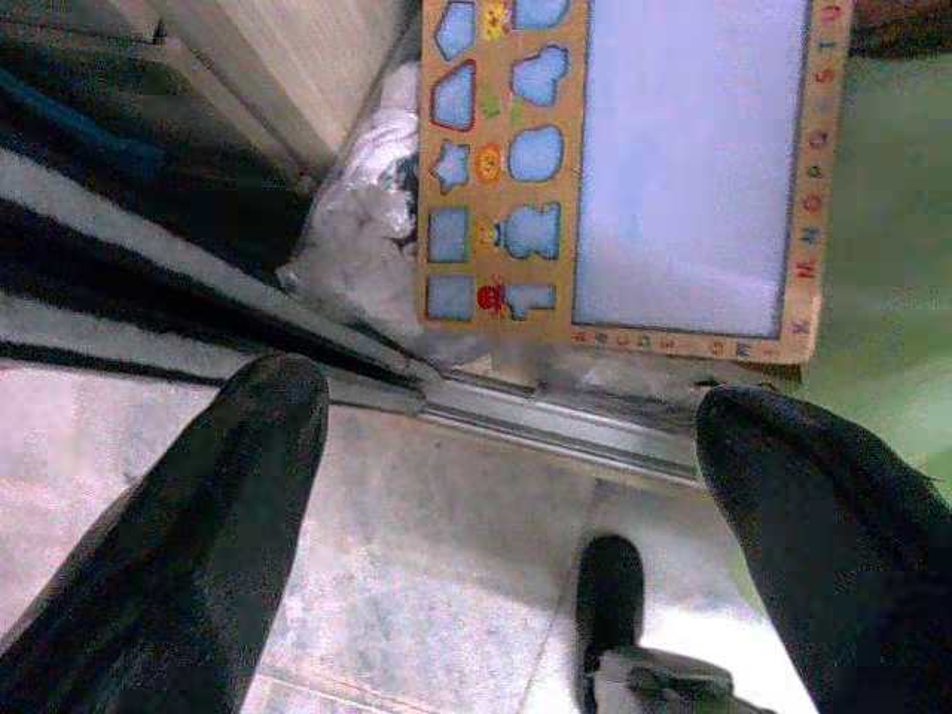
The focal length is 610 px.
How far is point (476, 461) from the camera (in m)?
0.636
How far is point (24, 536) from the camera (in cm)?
71.1
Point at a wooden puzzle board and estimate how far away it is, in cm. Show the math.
Position in the image: (638, 164)
Edge pixels: (418, 169), (830, 184)
Size in the image = √((830 - 418)² + (184 - 169)²) = 412 px
Real size ≈ 16.7 cm
Distance = focal length · real size / size in the image = 610 · 16.7 / 412 = 24.7 cm
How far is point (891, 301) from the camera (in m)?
0.202
